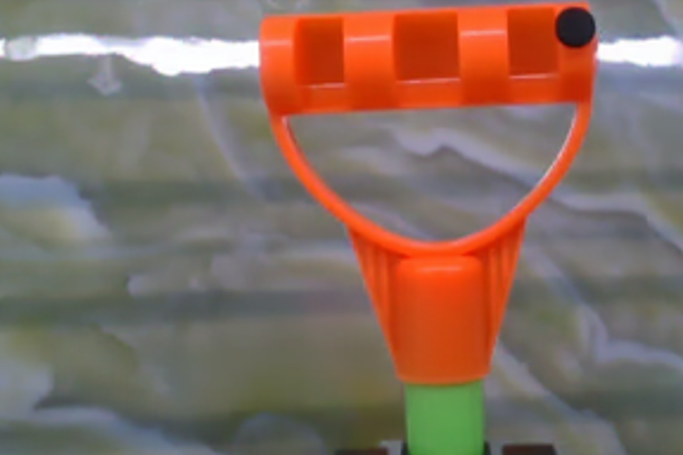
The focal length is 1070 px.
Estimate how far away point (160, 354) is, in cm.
34.8
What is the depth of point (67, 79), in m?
0.376
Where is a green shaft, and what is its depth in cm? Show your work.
Position in the image: (444, 408)
Endpoints: (406, 441), (482, 439)
Size in pixels = √((482 - 406)² + (441 - 439)²) = 76 px
Real size ≈ 1.1 cm
Depth = focal length × real size / size in pixels = 1070 × 1.1 / 76 = 15.5 cm
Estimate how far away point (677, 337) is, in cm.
37.0
